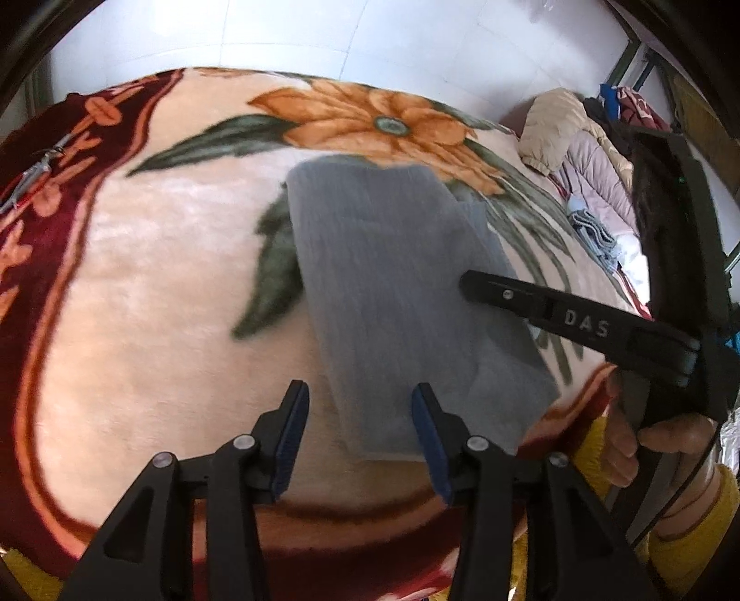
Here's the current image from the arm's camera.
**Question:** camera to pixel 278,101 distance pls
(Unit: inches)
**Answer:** About 14.9 in.

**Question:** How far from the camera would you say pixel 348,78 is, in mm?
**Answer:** About 577 mm.

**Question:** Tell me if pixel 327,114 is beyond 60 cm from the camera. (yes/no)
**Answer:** No.

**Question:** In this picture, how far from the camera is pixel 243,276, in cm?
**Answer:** About 17.7 cm.

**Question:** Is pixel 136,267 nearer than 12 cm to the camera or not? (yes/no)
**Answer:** No.

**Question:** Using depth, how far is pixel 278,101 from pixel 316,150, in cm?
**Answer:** About 21.0 cm.

